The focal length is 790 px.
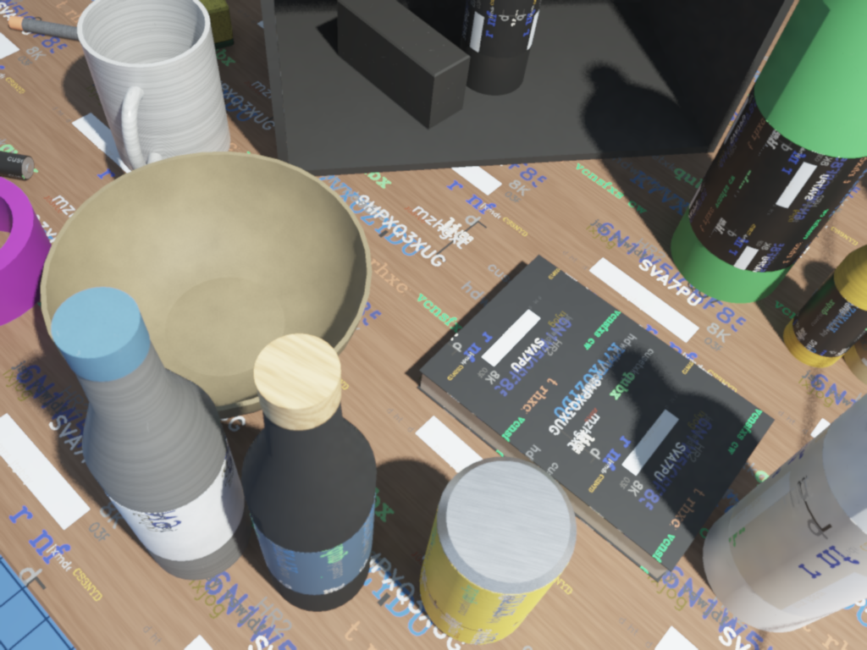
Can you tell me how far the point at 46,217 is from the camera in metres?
0.590

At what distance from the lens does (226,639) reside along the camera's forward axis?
1.457ft

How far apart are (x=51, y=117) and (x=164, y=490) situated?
43.0cm

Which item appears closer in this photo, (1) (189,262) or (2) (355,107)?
(1) (189,262)

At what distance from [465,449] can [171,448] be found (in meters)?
0.227

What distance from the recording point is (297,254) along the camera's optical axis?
0.568 meters

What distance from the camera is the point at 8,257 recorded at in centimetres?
51.1

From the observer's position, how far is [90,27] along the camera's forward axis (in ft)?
1.823

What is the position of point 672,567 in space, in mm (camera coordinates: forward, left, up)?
(462, -139, -141)

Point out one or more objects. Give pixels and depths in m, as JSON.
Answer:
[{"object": "mug", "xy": [159, 90], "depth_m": 0.543}, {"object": "bottle", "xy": [152, 438], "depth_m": 0.326}]

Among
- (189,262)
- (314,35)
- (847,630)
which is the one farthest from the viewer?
(314,35)

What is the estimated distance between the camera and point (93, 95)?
2.169ft

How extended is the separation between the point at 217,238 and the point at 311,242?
70 mm

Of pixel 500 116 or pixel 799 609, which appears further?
pixel 500 116

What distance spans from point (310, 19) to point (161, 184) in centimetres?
26.6

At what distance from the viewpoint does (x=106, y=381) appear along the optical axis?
288 millimetres

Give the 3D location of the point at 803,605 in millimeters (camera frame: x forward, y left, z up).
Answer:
(424, -198, -150)

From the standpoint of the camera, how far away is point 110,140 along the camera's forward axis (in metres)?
0.636
